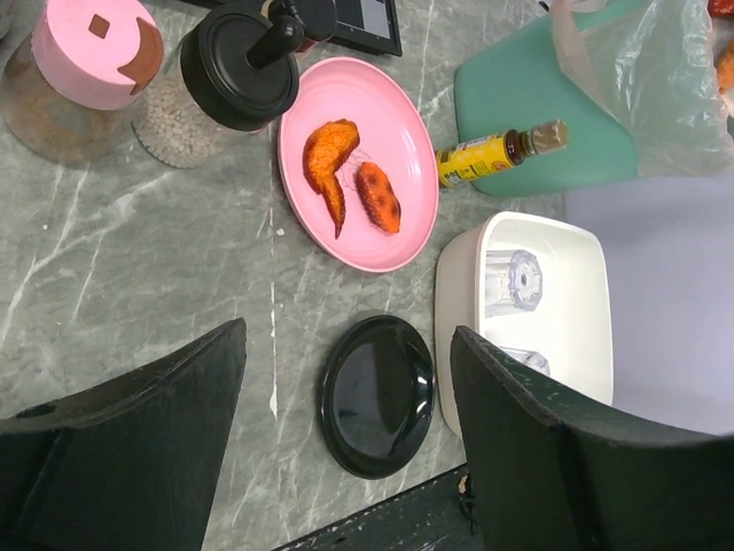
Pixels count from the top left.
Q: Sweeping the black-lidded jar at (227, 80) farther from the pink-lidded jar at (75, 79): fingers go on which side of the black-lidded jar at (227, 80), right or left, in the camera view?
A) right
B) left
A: B
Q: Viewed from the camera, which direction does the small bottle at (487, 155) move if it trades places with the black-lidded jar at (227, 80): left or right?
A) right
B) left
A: B
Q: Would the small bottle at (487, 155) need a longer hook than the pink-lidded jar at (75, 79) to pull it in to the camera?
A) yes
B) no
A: A
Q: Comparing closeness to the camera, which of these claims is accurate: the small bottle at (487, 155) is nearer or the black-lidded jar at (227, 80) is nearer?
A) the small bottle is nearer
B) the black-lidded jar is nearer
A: B
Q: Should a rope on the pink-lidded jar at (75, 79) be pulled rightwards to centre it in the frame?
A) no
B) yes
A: B
